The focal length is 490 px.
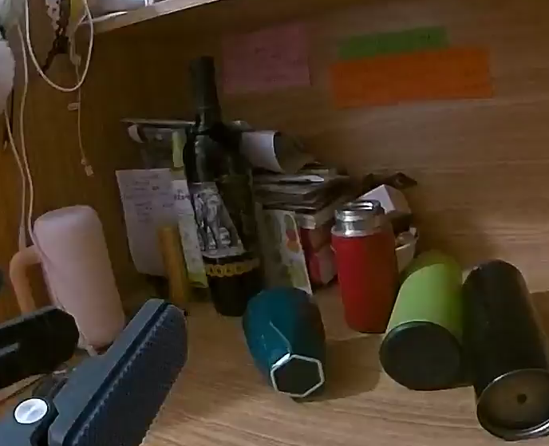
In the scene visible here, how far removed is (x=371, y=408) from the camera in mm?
373

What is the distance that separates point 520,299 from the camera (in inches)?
14.51

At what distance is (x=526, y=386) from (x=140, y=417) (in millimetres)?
279

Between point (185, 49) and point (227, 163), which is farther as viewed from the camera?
point (185, 49)

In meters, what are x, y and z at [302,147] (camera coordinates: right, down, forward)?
(0.039, -0.107, 0.693)

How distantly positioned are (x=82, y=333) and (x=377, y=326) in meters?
0.324

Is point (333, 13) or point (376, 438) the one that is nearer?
point (376, 438)

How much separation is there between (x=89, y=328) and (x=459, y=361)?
15.33 inches

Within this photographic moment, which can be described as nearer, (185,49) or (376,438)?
(376,438)

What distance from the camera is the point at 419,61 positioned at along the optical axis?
565 mm

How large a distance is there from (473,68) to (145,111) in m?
0.460

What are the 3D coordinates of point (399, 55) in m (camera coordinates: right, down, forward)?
(0.152, -0.209, 0.576)

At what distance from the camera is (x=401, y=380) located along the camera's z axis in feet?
1.255

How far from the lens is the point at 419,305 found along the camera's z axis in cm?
39.4

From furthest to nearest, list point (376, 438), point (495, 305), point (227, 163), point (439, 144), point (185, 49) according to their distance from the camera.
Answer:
point (185, 49) → point (439, 144) → point (227, 163) → point (495, 305) → point (376, 438)

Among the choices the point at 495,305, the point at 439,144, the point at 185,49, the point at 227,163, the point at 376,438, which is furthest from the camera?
the point at 185,49

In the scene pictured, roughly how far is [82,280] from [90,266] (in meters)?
0.018

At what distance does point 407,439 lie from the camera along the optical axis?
32.6cm

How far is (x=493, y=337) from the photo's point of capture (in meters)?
0.326

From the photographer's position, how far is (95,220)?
535 mm

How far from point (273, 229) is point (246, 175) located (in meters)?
0.084

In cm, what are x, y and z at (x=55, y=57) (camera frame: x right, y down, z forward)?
(-28.5, -19.3, 55.1)

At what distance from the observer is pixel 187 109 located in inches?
30.34
